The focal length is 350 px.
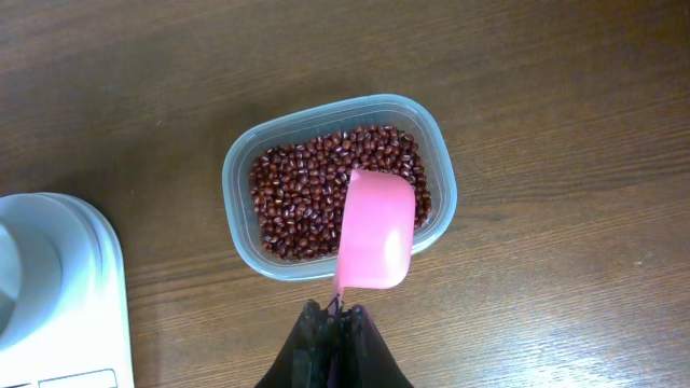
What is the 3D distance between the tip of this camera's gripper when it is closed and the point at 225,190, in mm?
182

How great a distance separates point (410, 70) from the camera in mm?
339

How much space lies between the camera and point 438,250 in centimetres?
30.7

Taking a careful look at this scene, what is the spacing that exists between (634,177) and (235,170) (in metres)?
0.339

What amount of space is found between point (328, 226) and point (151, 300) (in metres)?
0.187

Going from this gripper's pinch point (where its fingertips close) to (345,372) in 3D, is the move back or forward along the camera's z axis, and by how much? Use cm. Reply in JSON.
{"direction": "back", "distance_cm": 2.4}

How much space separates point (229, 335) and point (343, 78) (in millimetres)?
262

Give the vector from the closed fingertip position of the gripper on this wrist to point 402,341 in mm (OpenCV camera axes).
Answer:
(52, 91, 202)

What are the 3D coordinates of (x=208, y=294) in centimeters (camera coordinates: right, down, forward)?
(-12.1, 9.2, 31.6)

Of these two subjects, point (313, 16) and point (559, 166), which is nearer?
point (559, 166)

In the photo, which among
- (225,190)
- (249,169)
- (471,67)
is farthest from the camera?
(471,67)

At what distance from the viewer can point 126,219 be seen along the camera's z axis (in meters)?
0.335

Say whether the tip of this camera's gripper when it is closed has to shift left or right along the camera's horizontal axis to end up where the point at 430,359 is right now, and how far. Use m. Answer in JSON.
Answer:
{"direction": "right", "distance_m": 0.075}

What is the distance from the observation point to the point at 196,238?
32.6cm

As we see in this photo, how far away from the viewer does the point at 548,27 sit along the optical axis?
1.103ft

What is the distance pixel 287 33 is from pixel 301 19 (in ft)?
0.069

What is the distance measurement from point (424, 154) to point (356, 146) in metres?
0.053

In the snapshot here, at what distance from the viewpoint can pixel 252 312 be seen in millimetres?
311

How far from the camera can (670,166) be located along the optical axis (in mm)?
303

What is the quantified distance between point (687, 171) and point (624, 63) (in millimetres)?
111

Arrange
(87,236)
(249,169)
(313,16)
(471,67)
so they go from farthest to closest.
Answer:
(313,16), (471,67), (87,236), (249,169)

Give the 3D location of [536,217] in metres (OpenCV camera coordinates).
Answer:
(0.170, 0.021, 0.305)

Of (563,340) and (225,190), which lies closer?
(225,190)

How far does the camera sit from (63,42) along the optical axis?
37.6 centimetres

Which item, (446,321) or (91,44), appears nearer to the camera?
(446,321)

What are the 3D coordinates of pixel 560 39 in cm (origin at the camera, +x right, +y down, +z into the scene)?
(21.0, -14.8, 33.3)

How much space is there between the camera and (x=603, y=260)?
295 mm
